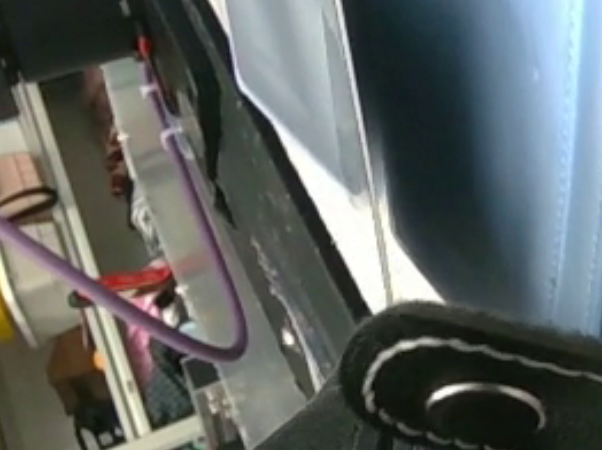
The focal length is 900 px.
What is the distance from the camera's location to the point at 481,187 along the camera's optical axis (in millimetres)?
126

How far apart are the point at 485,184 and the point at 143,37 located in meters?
0.324

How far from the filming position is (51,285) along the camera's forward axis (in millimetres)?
2353

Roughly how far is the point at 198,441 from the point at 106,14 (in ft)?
5.995

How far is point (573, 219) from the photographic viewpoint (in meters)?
0.103

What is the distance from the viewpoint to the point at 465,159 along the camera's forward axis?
0.422 feet

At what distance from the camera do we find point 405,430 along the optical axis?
0.278 ft

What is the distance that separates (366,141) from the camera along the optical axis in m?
0.164

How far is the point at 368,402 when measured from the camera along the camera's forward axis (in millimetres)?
82

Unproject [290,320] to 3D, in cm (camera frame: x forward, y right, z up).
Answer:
(35.9, -0.3, -3.7)

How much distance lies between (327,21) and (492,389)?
0.091 m

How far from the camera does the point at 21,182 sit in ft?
7.988

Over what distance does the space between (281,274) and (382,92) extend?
21.8 centimetres

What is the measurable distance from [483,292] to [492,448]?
0.185 feet

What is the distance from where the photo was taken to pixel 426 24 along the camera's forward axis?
0.124 metres

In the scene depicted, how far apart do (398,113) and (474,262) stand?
0.028 meters

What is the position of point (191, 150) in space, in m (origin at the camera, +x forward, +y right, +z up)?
(0.453, -0.051, 0.036)

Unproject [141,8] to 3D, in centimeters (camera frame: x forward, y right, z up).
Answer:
(41.3, -6.9, 9.6)
